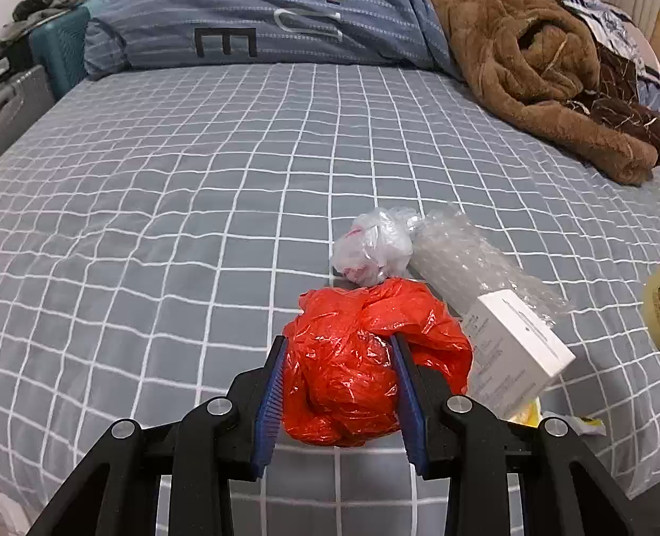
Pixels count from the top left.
Tell me the distance from the camera to the folded blue duvet at pixel (276, 18).
583 millimeters
Compute the depth of the grey checked bedsheet at pixel (153, 215) in camera coordinates.
319 millimeters
What is the distance between the camera and the crumpled red plastic bag at pixel (362, 371)?
97 millimeters
Need the farther of the point at (410, 257) and the point at (187, 177) from the camera.
the point at (187, 177)
What's the depth to the brown fleece blanket at pixel (538, 61)?
507 millimeters
What distance separates the point at (475, 97) from the camera?
625 millimeters
Need to know the nearer one: the point at (532, 93) or the white box at pixel (516, 344).
the white box at pixel (516, 344)
